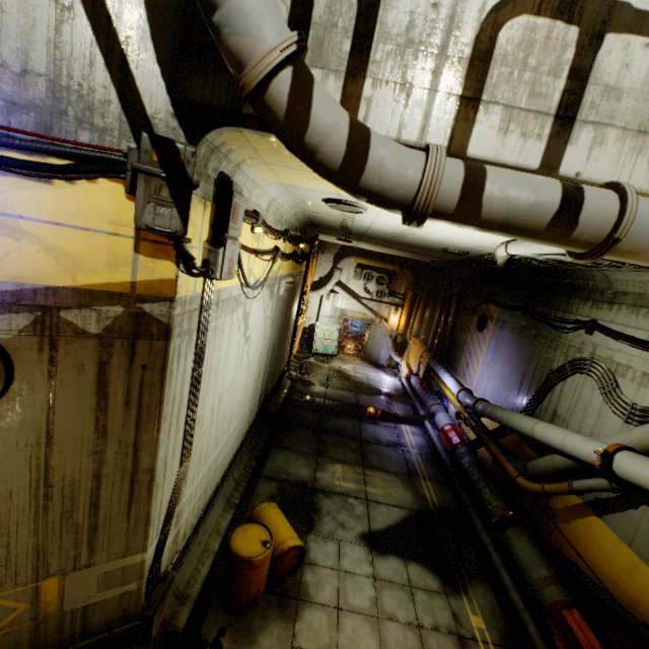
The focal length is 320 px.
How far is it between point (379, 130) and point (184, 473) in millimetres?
5041

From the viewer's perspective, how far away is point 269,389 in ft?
38.7

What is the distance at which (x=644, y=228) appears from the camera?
246 cm

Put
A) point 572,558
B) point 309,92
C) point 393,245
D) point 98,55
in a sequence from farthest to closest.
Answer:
1. point 393,245
2. point 572,558
3. point 98,55
4. point 309,92

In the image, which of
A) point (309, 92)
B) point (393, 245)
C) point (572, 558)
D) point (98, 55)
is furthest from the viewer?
point (393, 245)

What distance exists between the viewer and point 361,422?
13188 mm

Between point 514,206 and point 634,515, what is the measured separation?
7426 millimetres

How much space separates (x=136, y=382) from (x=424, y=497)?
8.89 meters

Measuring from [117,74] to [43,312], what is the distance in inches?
85.8

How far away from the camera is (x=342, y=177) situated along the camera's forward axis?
8.39ft

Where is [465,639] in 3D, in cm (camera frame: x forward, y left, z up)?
(587, -256, -570)

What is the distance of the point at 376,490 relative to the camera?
933cm

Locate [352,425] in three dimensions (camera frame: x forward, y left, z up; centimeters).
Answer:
(1278, -110, -397)

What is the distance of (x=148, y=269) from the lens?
3.28 meters

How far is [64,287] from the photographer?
2977mm

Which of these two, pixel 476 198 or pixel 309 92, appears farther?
pixel 476 198

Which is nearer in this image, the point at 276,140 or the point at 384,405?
the point at 276,140

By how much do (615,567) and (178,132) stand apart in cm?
1025

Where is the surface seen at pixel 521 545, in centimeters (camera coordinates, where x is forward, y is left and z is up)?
(743, -451, -505)

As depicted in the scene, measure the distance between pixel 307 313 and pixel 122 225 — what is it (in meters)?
18.6

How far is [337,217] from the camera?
27.0 ft

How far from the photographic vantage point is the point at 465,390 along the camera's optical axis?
12.0 meters

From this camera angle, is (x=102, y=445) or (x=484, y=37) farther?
(x=102, y=445)
